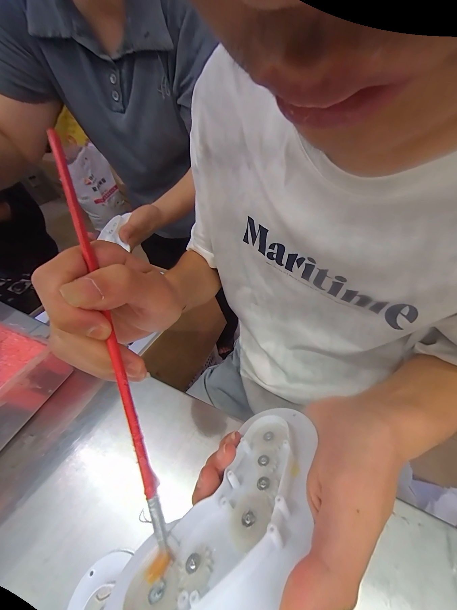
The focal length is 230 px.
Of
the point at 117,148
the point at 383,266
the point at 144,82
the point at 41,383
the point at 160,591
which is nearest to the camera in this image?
the point at 160,591

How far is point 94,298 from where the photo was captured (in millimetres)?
117

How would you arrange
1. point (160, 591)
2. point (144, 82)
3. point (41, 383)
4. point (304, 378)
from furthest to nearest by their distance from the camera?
1. point (144, 82)
2. point (304, 378)
3. point (41, 383)
4. point (160, 591)

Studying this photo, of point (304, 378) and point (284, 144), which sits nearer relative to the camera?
point (284, 144)

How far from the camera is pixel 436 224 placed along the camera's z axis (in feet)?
0.509

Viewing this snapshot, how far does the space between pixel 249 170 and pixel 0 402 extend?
0.362 metres

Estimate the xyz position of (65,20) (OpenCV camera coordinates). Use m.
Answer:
(-0.253, -0.441, 0.355)

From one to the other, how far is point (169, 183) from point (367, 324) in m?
0.531

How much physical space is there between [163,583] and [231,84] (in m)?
0.342

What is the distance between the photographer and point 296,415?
7.04 inches

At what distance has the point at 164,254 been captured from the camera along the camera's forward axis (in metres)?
0.749

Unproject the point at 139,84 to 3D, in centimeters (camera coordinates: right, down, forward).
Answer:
(-15.6, -38.5, 40.1)

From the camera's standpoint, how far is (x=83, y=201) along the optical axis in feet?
5.483

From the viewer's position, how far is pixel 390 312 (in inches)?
9.01

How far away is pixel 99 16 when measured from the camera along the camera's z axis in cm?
35.9

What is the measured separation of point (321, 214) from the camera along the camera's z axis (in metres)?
0.201

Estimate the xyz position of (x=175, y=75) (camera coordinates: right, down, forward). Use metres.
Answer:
(-0.087, -0.373, 0.373)

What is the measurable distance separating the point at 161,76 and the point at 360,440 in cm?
55.4

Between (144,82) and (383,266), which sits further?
(144,82)

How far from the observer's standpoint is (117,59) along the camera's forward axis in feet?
1.262

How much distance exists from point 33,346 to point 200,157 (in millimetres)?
299

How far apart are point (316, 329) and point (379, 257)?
5.94 inches

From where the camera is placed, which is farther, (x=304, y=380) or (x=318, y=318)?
(x=304, y=380)
